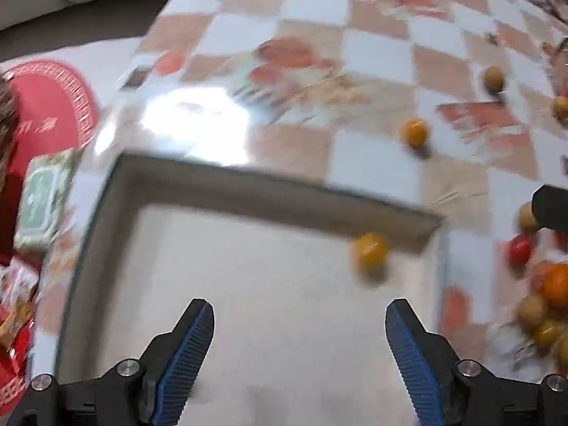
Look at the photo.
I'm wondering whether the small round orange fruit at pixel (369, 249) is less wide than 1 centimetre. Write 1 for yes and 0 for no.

0

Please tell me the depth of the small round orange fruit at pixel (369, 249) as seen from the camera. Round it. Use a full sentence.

Looking through the camera, the small round orange fruit at pixel (369, 249) is about 19 centimetres away.

